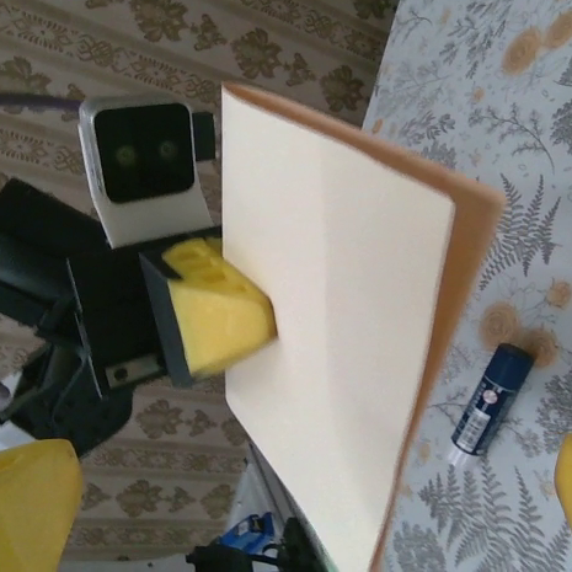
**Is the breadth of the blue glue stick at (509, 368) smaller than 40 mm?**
yep

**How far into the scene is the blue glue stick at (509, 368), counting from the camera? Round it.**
about 33 cm

